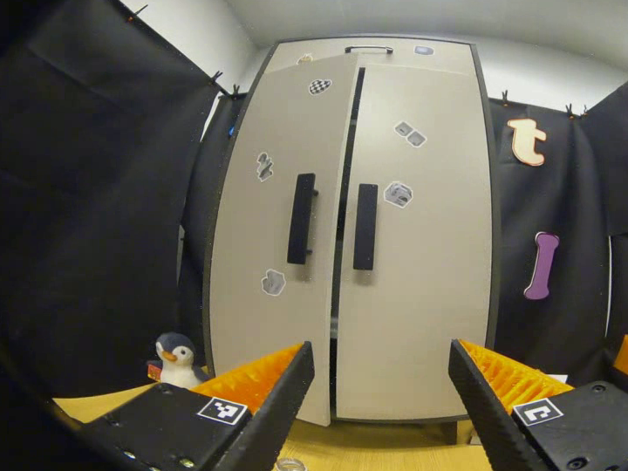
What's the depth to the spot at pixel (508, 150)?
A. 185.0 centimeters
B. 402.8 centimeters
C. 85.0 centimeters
C
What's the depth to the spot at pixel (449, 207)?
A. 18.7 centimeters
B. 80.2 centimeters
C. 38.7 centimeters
C
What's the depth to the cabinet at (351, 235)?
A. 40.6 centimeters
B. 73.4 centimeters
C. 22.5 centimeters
A
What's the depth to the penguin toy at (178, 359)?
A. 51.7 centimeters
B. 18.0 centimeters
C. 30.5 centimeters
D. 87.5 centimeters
A
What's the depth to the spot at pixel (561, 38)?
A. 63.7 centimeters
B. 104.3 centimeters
B
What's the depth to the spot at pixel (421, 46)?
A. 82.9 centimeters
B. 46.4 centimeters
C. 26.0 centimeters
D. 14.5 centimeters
B
